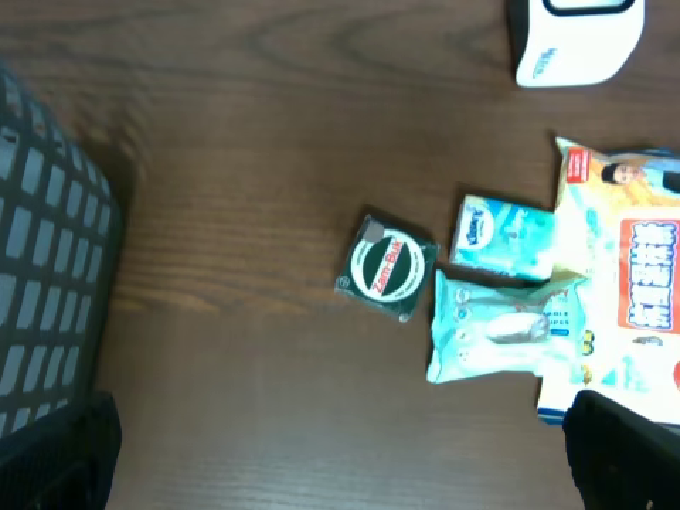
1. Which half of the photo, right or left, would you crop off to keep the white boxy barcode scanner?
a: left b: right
a
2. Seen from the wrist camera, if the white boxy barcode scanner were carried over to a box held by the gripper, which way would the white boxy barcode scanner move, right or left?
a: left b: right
a
